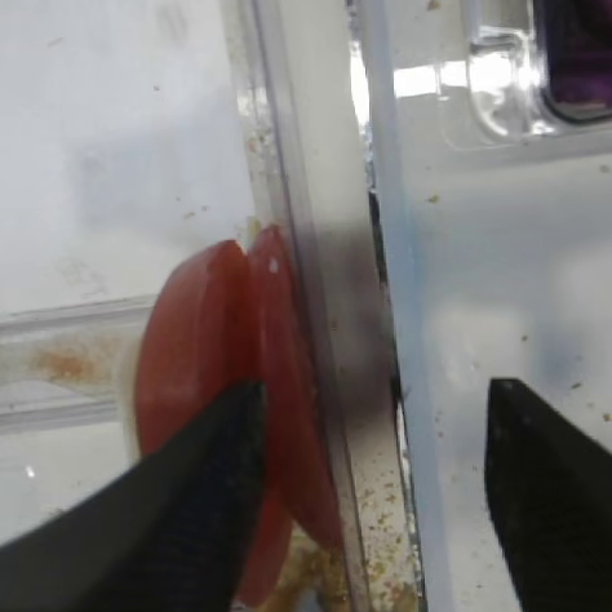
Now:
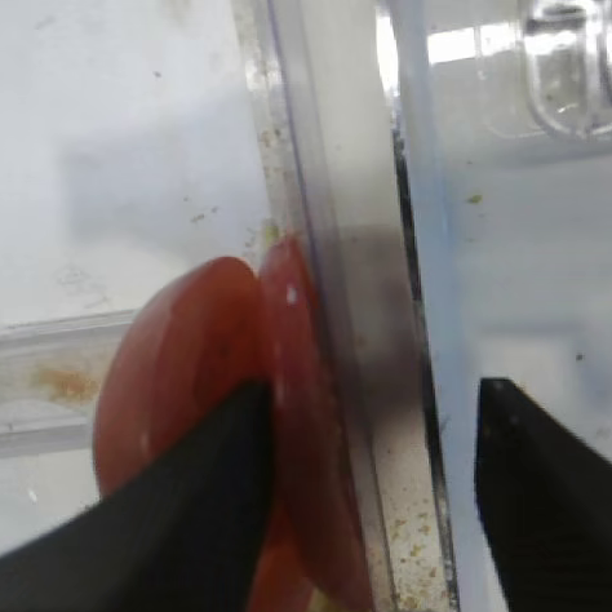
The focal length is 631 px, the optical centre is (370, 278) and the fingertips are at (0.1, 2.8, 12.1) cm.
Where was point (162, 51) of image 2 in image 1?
[160, 66]
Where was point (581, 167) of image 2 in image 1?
[521, 170]
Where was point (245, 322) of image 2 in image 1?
[242, 296]
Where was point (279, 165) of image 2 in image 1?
[263, 168]
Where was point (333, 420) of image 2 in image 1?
[310, 383]
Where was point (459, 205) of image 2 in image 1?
[420, 204]
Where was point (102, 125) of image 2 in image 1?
[104, 132]
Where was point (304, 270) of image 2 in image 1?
[286, 258]
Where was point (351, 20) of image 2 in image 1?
[327, 45]
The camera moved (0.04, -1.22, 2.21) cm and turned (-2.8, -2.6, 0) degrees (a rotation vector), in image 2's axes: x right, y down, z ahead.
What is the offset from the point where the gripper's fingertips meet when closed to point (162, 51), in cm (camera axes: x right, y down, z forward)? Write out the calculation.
Same point in image 1: (160, 66)
Lens distortion: small
Without the rotation = (160, 66) rotated by (2.8, 2.6, 0) degrees = (188, 34)
Disparity in x = 188 - 162 = 26 px
Pixels from centre = 188 - 370 = -182 px
Depth = (focal length · move right - pixels from centre · move ahead) / disparity = (631 · 0.04 - (-182) · 2.21) / 26 = (25.24 - (-402.22)) / 26 = 427.46 / 26 = 16.4 cm
Right of the camera = (x - centre x) · depth / focal length = (162 - 370) · 16.4 / 631 = -5.4 cm
Down from the camera = (y - centre y) · depth / focal length = (51 - 278) · 16.4 / 631 = -5.9 cm
Offset = (right, down, depth) - fingertips = (-5.4, -5.9, 16.4) - (0.1, 2.8, 12.1) = (-5.5, -8.7, 4.3) cm
If I closed now, would that point be between the fingertips? no
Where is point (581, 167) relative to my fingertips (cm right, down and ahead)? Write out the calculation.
Same point in image 1: (521, 170)
Lens distortion: small
Without the rotation = (521, 170) rotated by (2.8, 2.6, 0) degrees = (553, 136)
Disparity in y = 136 - 167 = -31 px
Pixels from centre = 136 - 278 = -142 px
Depth = (focal length · move down - pixels from centre · move ahead) / disparity = (631 · (-1.22) - (-142) · 2.21) / (-31) = (-769.82 - (-313.82)) / (-31) = -456 / (-31) = 14.7 cm
Right of the camera = (x - centre x) · depth / focal length = (581 - 370) · 14.7 / 631 = 4.9 cm
Down from the camera = (y - centre y) · depth / focal length = (167 - 278) · 14.7 / 631 = -2.6 cm
Offset = (right, down, depth) - fingertips = (4.9, -2.6, 14.7) - (0.1, 2.8, 12.1) = (4.8, -5.4, 2.6) cm
If I closed now, would that point be between the fingertips? no
